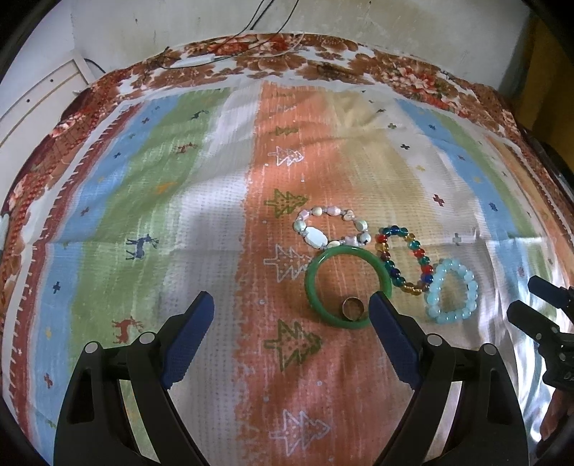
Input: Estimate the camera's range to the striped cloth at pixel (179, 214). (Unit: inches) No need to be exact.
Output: 8 inches
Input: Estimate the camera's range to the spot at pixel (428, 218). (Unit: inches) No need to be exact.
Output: 8 inches
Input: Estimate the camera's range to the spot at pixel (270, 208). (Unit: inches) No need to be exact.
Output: 8 inches
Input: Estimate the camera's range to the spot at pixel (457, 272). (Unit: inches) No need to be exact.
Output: 7 inches
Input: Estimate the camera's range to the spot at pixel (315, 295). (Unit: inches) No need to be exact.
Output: 7 inches
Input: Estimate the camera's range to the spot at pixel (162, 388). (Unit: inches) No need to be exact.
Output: 2 inches
